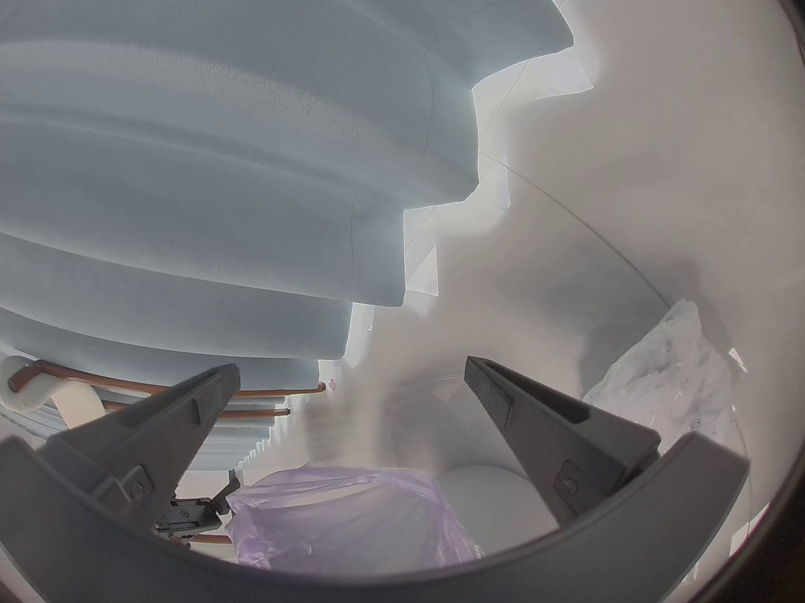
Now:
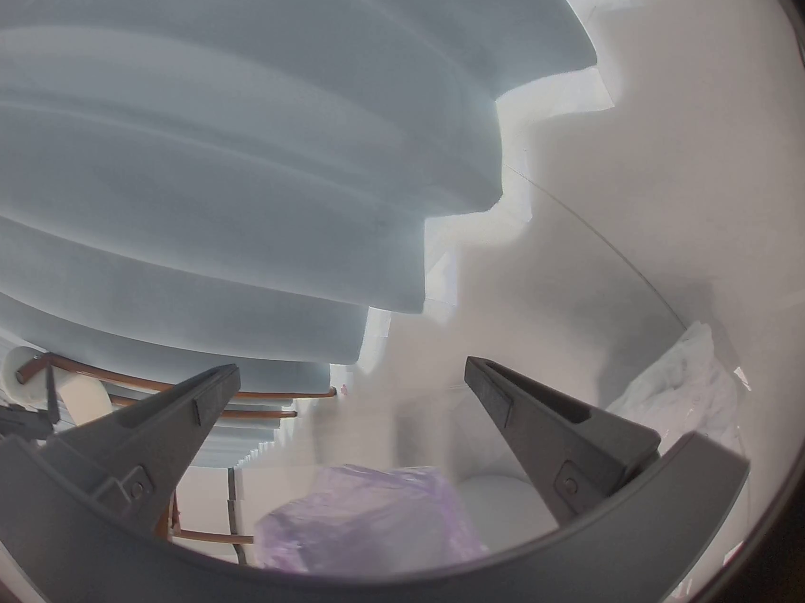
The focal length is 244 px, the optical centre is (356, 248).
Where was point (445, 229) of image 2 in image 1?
[423, 220]
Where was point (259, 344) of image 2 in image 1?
[244, 342]
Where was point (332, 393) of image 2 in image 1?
[321, 388]
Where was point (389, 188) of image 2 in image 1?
[363, 180]
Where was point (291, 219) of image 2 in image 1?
[265, 215]
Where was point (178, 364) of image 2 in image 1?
[167, 365]
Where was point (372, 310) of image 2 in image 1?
[355, 305]
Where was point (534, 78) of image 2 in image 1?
[509, 65]
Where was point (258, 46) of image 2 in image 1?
[218, 44]
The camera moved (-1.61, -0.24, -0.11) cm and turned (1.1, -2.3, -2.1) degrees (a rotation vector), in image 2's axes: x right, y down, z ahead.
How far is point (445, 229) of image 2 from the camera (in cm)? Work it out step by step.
In image 1: (423, 220)
Lens distortion: small
Corrected for the turn = (423, 220) rotated by (-1.1, 2.3, 2.1) degrees = (434, 227)
Disparity in x = 434 - 445 = -11 px
Pixels from centre = 434 - 356 = 78 px
Depth = (focal length · move right - pixels from centre · move ahead) / disparity = (244 · (-1.61) - 78 · (-0.11)) / (-11) = (-392.84 - (-8.58)) / (-11) = -384.26 / (-11) = 34.9 cm
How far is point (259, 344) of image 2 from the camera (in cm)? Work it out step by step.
In image 1: (244, 342)
Lens distortion: too large to triangulate
Estimated depth ≈ 37.2 cm
